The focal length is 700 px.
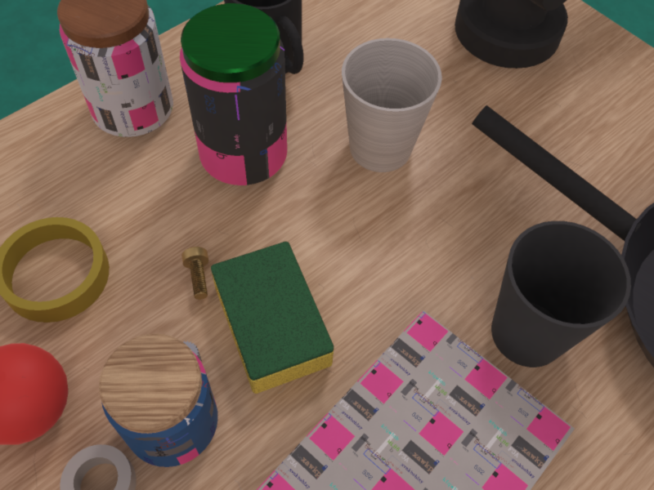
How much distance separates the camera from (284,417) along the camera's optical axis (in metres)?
0.559

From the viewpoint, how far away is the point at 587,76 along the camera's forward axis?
0.765 m

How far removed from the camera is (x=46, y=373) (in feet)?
1.681

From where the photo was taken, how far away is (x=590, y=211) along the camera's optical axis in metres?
0.622

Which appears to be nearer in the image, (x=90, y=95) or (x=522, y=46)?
(x=90, y=95)

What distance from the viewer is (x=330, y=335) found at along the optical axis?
0.597 meters

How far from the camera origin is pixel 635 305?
0.616 m

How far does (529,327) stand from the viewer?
51.7cm

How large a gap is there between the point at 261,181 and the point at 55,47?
163.6 centimetres

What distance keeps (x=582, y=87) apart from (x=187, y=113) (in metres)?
0.423

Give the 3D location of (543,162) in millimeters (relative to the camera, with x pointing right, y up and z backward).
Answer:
(193, 74, -624)

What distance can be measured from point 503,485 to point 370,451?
9.8cm

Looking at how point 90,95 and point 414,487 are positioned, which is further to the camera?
point 90,95

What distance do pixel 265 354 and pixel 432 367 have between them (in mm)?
132

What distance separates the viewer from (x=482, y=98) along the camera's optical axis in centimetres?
74.3

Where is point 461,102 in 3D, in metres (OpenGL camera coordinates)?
(0.142, 0.151, -0.739)

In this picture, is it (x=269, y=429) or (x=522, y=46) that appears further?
(x=522, y=46)

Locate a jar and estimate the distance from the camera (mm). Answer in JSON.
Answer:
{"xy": [118, 63], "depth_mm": 612}

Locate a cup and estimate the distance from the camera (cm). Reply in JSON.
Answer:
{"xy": [559, 288], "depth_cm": 58.6}
